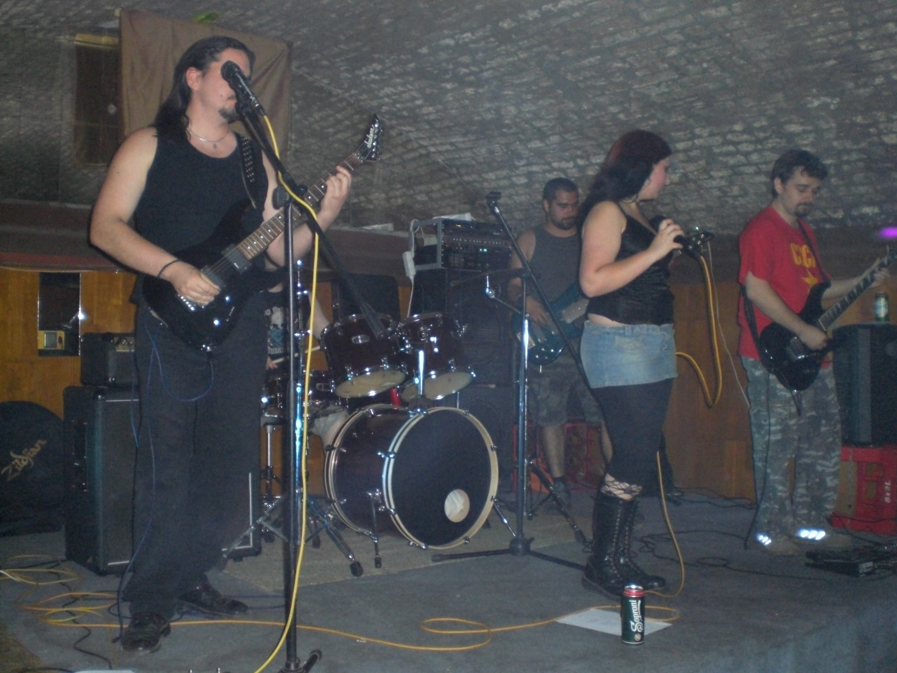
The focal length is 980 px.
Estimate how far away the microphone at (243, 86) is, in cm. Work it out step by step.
Edge pixels: (229, 60), (257, 115)
True size across the view ≈ 16.9 cm
Size in the image = sqrt((257 - 229)^2 + (115 - 60)^2) = 62 px
Distance = focal length * true size / size in the image = 980 * 16.9 / 62 = 267.1 cm
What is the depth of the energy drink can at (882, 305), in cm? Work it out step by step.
Edge pixels: (880, 292), (882, 322)
True size across the view ≈ 14.3 cm
Size in the image = sqrt((882 - 880)^2 + (322 - 292)^2) = 30 px
Distance = focal length * true size / size in the image = 980 * 14.3 / 30 = 467.1 cm
